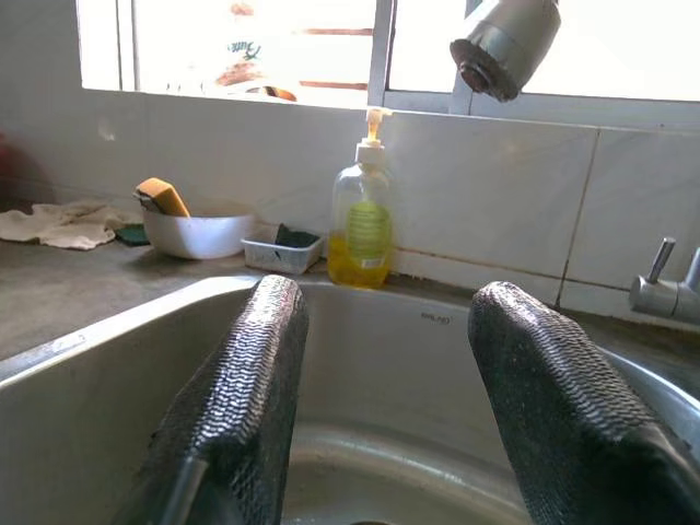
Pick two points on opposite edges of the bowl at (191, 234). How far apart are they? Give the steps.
Real span ≈ 10.7 cm
Edges: (147, 233), (242, 237)
Apparent span = √((242 - 147)² + (237 - 233)²) = 95 px
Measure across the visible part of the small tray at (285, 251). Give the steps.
Real span ≈ 8.6 cm
Edges: (241, 242), (317, 258)
Apparent span = √((317 - 241)² + (258 - 242)²) = 78 px
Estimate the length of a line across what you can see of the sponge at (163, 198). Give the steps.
Real span ≈ 3.3 cm
Edges: (160, 213), (167, 183)
Apparent span = √((167 - 160)² + (213 - 183)²) = 31 px
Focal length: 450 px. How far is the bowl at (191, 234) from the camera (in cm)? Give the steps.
Distance from the camera = focal length · real span / apparent span = 450 · 10.7 / 95 = 50.7 cm
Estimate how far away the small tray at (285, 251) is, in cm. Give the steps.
Distance from the camera = focal length · real span / apparent span = 450 · 8.6 / 78 = 49.6 cm
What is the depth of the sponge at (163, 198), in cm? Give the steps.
Distance from the camera = focal length · real span / apparent span = 450 · 3.3 / 31 = 47.9 cm
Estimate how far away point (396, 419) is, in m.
0.492
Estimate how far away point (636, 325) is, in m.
0.439
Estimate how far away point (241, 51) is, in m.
0.828
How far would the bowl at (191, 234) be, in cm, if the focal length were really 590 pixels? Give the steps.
Distance from the camera = focal length · real span / apparent span = 590 · 10.7 / 95 = 66.5 cm
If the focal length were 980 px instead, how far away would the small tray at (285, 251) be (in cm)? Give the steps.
Distance from the camera = focal length · real span / apparent span = 980 · 8.6 / 78 = 108.1 cm
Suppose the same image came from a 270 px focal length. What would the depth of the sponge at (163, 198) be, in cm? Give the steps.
Distance from the camera = focal length · real span / apparent span = 270 · 3.3 / 31 = 28.7 cm
